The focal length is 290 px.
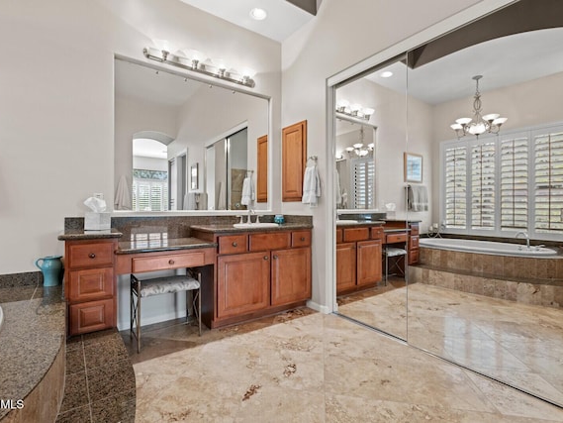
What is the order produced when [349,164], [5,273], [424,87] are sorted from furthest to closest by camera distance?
[349,164] > [424,87] > [5,273]

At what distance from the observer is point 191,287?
8.10 ft

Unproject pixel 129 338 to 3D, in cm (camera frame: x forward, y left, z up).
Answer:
(244, 130, -108)

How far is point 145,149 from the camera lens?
2746 millimetres

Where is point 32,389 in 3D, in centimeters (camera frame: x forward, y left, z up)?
(97, 86, -61)

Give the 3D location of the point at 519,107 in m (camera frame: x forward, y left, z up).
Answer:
(2.04, -1.61, 0.70)

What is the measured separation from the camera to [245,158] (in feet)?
11.4

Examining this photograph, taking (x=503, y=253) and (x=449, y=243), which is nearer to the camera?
(x=503, y=253)

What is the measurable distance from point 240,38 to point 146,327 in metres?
3.25

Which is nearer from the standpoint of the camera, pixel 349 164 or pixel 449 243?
pixel 449 243

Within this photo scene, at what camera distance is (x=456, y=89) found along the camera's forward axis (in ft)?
7.80

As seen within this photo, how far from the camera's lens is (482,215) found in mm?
2276

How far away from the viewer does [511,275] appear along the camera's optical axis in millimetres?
2138

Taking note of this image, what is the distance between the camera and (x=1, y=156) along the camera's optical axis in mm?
2061

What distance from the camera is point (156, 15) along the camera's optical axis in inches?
109

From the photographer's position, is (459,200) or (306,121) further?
(306,121)

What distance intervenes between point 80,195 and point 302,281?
227 centimetres

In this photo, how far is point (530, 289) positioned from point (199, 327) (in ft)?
8.16

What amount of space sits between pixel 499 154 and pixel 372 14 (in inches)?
63.8

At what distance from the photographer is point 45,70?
7.28 feet

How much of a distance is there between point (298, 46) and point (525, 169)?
2.66m

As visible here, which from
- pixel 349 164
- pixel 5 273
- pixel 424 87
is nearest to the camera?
pixel 5 273

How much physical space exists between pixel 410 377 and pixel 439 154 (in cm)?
178
